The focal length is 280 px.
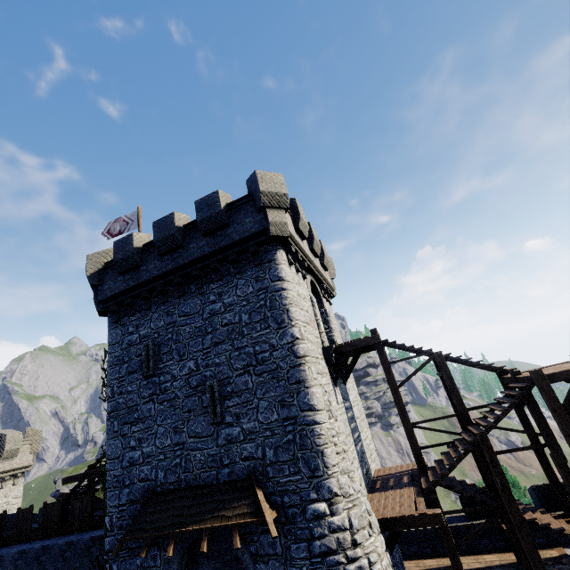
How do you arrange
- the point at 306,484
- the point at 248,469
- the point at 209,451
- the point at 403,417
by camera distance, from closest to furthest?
the point at 306,484, the point at 248,469, the point at 209,451, the point at 403,417

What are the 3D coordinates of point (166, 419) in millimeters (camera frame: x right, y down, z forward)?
(-4807, 5496, 11609)

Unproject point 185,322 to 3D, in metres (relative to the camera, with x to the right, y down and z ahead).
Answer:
(-4.42, 1.69, 12.69)

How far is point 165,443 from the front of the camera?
11.3m

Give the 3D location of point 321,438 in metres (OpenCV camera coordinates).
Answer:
(1.19, 5.05, 9.37)

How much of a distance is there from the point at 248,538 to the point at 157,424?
17.7 ft

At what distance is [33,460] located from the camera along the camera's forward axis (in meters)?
25.5

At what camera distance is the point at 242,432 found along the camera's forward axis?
33.9 ft

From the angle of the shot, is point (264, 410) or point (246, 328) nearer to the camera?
point (264, 410)

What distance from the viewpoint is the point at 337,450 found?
9.58m

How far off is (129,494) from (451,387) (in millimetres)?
13810

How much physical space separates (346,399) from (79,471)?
7537 centimetres

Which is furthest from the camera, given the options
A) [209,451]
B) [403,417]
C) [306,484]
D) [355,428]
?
[355,428]

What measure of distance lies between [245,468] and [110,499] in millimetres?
6287

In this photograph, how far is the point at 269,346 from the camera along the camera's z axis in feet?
35.8

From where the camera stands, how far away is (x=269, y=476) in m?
9.55

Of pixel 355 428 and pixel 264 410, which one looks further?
pixel 355 428

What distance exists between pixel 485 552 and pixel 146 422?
1542 centimetres

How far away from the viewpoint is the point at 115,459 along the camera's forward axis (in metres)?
12.0

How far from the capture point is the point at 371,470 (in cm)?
1383

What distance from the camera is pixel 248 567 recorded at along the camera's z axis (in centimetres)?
893

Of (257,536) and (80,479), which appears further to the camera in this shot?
(80,479)

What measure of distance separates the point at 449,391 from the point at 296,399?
26.6 ft
